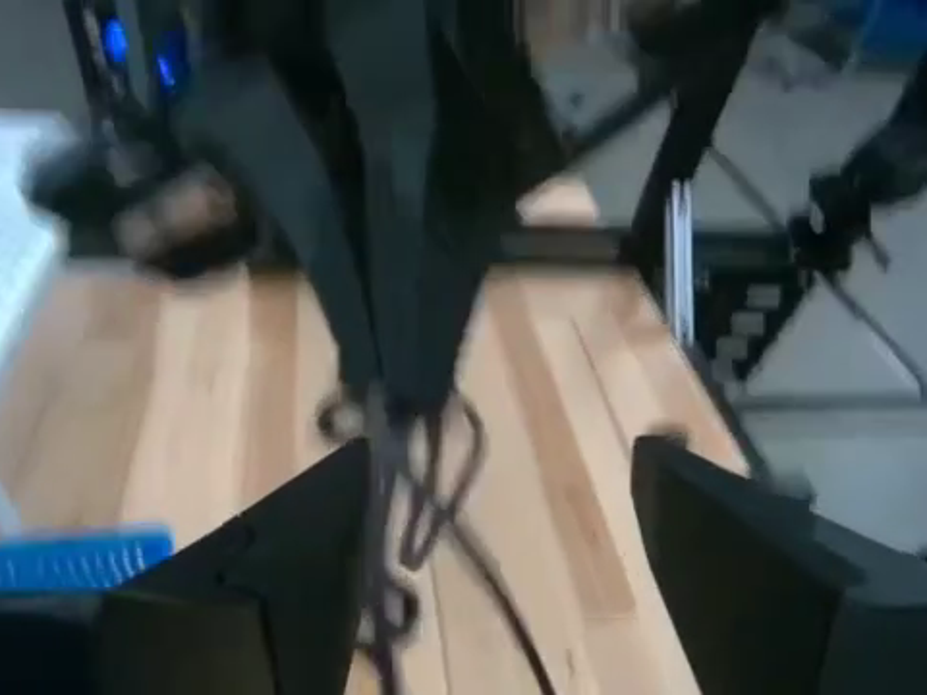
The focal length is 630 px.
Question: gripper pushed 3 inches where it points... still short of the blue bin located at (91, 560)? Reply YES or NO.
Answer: YES

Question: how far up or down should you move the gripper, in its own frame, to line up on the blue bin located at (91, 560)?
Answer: 6.7 inches down

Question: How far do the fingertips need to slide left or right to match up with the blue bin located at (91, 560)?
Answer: 8.4 inches to the left

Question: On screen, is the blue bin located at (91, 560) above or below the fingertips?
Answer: below

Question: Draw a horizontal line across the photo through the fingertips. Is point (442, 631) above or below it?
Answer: below

